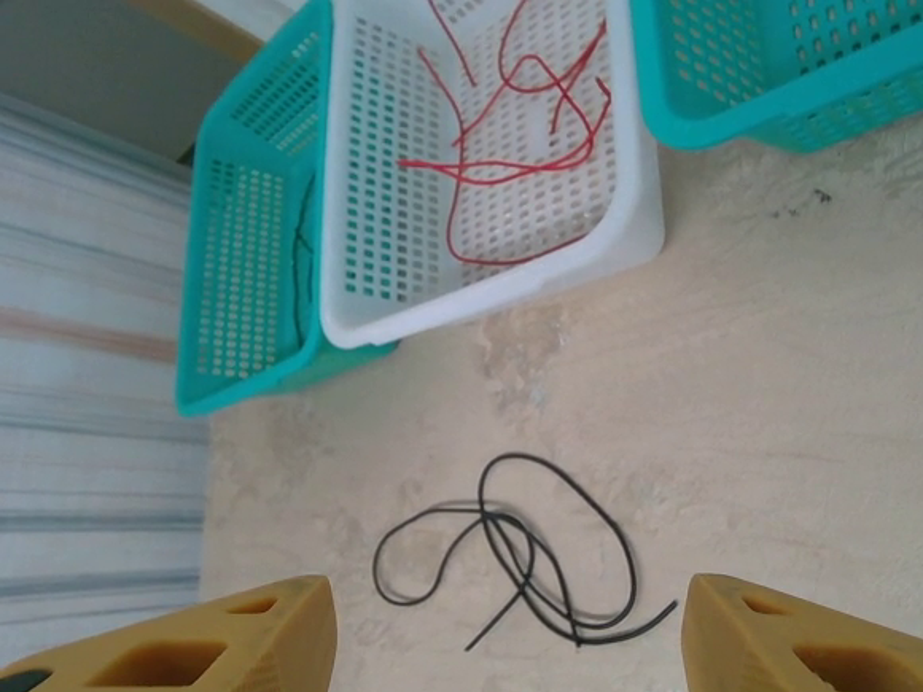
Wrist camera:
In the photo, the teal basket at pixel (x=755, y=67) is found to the right of the gripper.
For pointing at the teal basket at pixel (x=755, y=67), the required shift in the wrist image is up.
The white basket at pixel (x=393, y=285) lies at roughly 49.0 cm from the camera.
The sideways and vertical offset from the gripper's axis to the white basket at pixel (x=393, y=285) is 9.3 cm to the left and 8.4 cm down.
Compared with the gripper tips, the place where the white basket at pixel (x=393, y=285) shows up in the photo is higher.
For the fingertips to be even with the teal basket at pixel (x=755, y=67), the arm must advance 32.6 cm.
